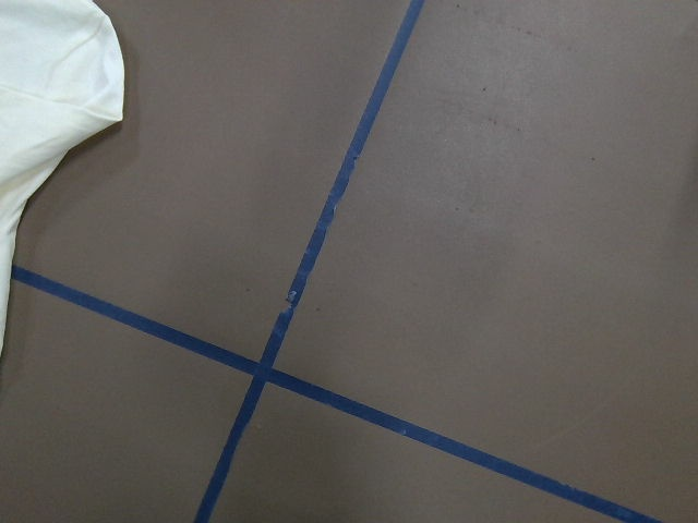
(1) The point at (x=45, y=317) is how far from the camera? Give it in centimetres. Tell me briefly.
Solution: Approximately 37.2 centimeters.
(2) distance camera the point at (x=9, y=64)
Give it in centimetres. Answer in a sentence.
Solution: It's roughly 39.6 centimeters from the lens.
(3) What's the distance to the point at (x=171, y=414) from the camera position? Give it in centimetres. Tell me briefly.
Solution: Somewhere near 36.4 centimeters.
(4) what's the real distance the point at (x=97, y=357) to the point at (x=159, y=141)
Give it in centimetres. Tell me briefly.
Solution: About 16.9 centimeters apart.
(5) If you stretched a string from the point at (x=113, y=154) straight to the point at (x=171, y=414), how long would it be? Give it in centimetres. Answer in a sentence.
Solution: I get 20.2 centimeters.
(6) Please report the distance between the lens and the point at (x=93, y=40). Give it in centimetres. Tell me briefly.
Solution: 39.7 centimeters from the camera.
